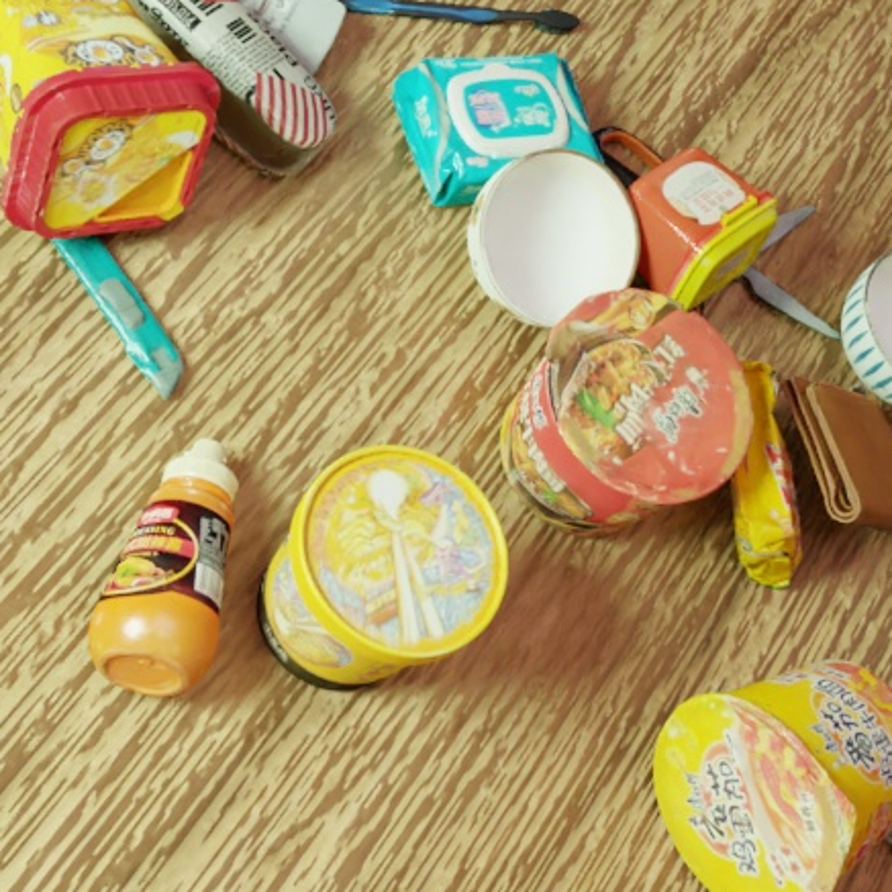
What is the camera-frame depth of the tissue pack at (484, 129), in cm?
123.3
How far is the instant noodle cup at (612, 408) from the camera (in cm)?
114.6
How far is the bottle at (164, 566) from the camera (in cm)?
100.9
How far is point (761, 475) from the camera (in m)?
1.170
